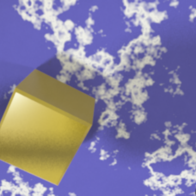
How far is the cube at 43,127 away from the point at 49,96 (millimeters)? 12
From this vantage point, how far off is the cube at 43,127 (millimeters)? 105
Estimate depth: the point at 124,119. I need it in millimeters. 137
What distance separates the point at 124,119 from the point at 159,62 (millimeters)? 32
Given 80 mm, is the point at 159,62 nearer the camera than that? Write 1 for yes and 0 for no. 0
